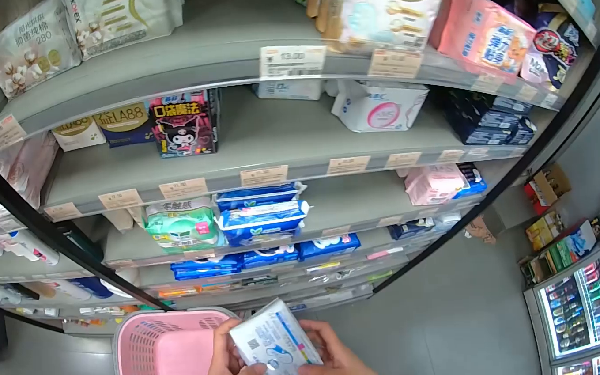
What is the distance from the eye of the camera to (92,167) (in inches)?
11.92

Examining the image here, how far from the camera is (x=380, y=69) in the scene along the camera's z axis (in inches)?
8.94

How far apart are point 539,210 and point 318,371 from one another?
2582mm

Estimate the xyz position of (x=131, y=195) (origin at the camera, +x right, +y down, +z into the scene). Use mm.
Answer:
(-200, 6, 280)

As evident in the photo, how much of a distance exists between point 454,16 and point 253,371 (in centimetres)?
48.4

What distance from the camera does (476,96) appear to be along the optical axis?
0.357m

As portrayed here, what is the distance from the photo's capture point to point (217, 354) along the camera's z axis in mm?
303

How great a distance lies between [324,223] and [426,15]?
39.0 cm

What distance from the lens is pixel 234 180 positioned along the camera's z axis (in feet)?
1.055

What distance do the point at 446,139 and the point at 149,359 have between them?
1.027 metres

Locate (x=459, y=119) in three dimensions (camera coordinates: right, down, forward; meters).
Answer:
(0.276, -0.122, 0.402)

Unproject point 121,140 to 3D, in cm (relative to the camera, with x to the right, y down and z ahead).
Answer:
(-24.6, -7.0, 31.4)

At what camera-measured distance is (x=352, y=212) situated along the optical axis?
52.2cm

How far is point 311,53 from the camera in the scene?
0.202 metres

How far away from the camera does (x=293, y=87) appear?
0.390 m

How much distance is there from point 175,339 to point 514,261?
7.282 ft

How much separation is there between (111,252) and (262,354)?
13.87 inches

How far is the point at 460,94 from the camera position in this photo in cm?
38.2
